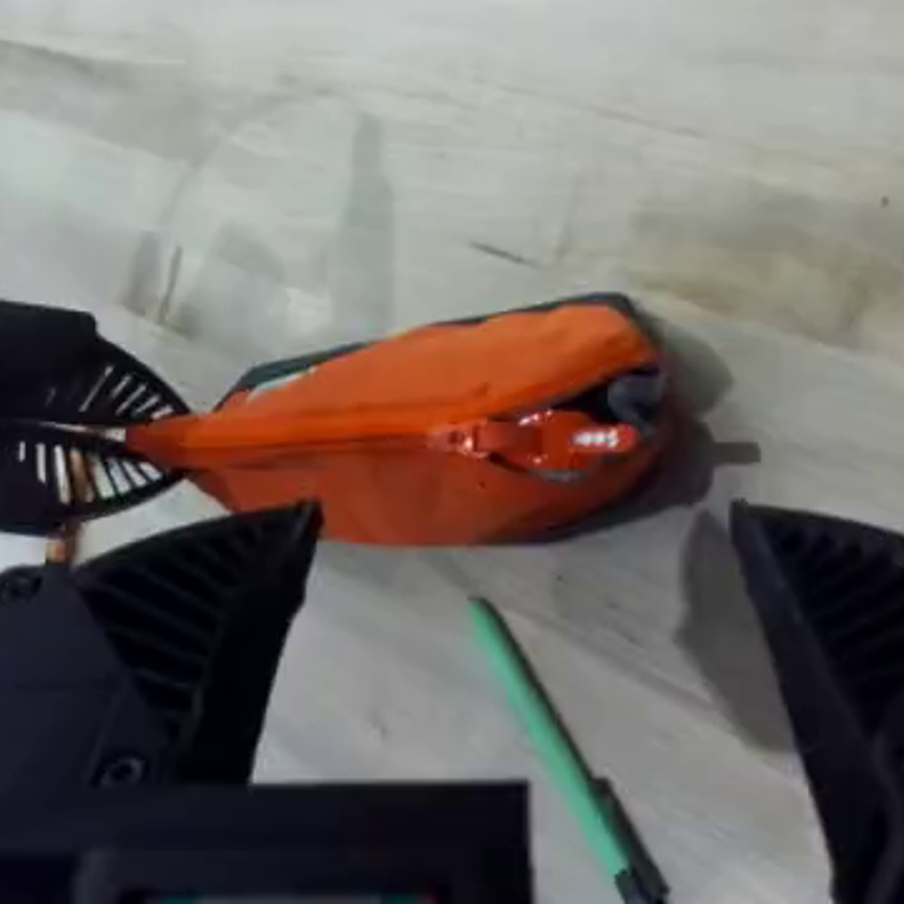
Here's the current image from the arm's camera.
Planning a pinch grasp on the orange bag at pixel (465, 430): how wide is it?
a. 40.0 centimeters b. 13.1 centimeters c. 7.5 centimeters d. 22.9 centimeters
c. 7.5 centimeters
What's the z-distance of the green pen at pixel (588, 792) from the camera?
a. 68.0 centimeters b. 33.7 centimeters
b. 33.7 centimeters
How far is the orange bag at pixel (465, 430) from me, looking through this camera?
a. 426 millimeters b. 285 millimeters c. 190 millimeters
b. 285 millimeters
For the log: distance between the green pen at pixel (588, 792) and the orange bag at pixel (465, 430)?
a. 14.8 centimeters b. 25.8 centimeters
a. 14.8 centimeters
